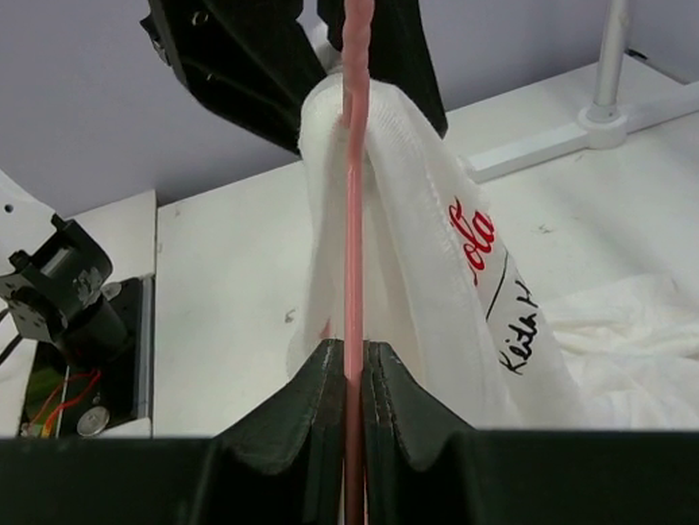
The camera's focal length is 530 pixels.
(1) Is the spot at pixel (15, 424) further back in the scene than the spot at pixel (205, 136)?
Solution: no
(2) Is the spot at pixel (498, 522) further back in the scene than the spot at pixel (139, 212)?
Solution: no
(3) Is the spot at pixel (435, 417) further back in the scene than the spot at pixel (243, 154)?
Solution: no
(4) What distance is the spot at pixel (563, 72) from the camera at? (Unit: inches) Leave out the unit.
Solution: 31.8
(5) Distance from the spot at pixel (205, 136) to the spot at pixel (15, 424)? (Unit: inches) Leave out the unit.
Solution: 16.2
